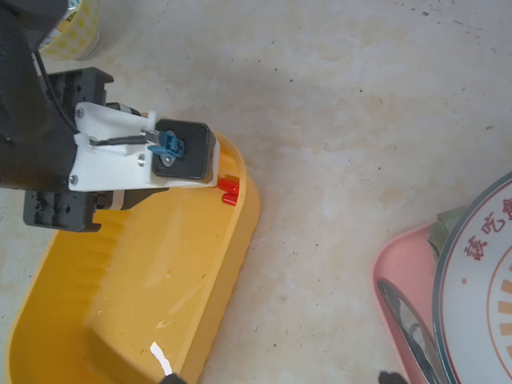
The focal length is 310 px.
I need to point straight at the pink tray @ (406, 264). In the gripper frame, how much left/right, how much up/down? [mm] 94 millimeters to the right / 63 millimeters down
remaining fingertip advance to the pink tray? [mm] 136 millimeters
